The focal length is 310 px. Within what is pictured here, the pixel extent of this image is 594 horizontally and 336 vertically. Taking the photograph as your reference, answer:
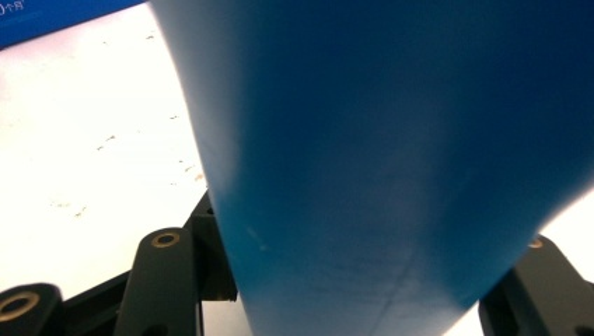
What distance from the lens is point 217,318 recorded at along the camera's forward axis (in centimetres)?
13.9

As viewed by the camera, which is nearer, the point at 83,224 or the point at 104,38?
the point at 83,224

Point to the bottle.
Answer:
(391, 168)

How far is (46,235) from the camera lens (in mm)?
164

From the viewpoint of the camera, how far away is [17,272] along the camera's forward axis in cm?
15.1

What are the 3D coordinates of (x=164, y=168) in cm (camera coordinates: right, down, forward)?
(-8.5, 0.1, 19.5)

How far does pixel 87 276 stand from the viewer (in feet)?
0.492

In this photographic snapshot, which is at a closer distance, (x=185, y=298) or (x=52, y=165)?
(x=185, y=298)

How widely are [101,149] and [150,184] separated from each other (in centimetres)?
5.1

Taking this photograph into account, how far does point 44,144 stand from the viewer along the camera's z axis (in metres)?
0.207

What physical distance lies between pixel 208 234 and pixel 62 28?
1.159 feet

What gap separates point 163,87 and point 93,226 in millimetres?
130

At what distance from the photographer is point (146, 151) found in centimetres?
20.5

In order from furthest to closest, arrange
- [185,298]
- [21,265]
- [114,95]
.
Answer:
[114,95] > [21,265] > [185,298]

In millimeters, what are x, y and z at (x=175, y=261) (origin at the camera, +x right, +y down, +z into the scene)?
(-27, 21, 68)

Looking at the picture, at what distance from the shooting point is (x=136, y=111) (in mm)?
232

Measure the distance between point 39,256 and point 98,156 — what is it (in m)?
0.070

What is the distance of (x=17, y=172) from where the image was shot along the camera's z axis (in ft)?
0.627
